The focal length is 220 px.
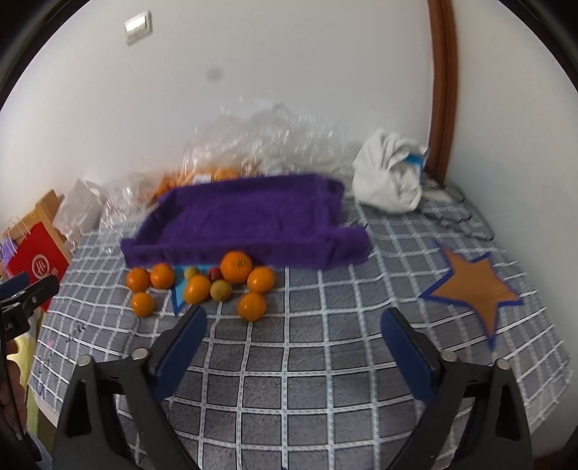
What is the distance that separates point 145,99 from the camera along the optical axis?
40.8 cm

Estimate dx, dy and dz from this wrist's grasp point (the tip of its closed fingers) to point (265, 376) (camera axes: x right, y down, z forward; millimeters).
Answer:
(-28, 91, 62)

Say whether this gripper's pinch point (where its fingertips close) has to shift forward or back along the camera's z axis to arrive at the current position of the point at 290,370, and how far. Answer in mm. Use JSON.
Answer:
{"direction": "forward", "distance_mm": 65}

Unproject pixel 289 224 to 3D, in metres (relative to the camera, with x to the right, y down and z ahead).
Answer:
(-0.007, -0.035, 0.363)

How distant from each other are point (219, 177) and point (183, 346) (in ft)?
1.512

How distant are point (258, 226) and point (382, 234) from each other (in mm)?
200

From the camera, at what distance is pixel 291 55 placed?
38.4 cm

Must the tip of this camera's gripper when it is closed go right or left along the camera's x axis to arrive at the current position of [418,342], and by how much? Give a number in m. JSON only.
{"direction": "right", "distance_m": 0.050}

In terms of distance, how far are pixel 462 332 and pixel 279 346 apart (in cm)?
21.3

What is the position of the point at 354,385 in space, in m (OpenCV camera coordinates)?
(0.057, 0.132, 0.175)

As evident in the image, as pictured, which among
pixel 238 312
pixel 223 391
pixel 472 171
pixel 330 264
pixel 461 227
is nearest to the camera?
pixel 223 391

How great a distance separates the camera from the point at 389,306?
0.234 metres

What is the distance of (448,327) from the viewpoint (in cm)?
19.9

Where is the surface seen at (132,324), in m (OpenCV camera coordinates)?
(-0.223, 0.109, 0.235)

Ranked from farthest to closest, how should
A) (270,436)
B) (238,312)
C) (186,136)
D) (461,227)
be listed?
1. (186,136)
2. (461,227)
3. (238,312)
4. (270,436)

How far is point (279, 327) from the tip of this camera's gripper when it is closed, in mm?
120

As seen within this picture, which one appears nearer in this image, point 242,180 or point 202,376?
point 202,376

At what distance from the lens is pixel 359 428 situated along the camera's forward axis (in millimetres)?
144

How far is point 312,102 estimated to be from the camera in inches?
18.47

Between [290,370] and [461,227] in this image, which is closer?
[290,370]

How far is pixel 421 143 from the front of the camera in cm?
52.7

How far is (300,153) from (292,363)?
43.9 centimetres

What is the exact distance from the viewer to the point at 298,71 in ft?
1.354

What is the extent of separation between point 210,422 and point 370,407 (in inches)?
6.04

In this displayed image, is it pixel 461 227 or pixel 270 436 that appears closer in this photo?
pixel 270 436

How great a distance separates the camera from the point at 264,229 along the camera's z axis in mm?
358

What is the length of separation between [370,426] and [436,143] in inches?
26.27
